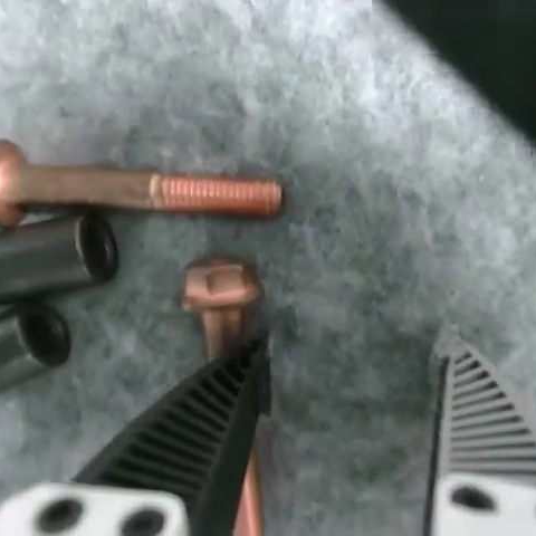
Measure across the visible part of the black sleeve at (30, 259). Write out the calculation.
Actual size ≈ 1.6 cm
Edges: (24, 226), (38, 296)
Size in the image = √((38 - 24)² + (296 - 226)²) = 71 px
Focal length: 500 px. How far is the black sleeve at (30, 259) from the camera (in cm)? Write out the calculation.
Distance = focal length × actual size / size in the image = 500 × 1.6 / 71 = 11.3 cm
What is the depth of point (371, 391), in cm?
12.0
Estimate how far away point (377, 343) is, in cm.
11.8
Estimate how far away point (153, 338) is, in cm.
12.5
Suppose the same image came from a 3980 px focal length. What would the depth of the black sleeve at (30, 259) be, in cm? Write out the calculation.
Distance = focal length × actual size / size in the image = 3980 × 1.6 / 71 = 89.7 cm
